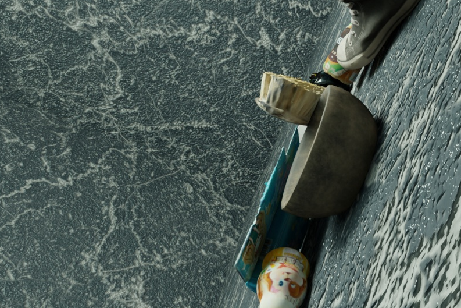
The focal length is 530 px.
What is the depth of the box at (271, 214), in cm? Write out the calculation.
Opposite edges: (298, 133), (243, 281)
True span ≈ 22.7 cm
Span in the image = √((298 − 243)² + (281 − 133)²) = 158 px
Depth = focal length × true span / span in the image = 530 × 22.7 / 158 = 76.1 cm
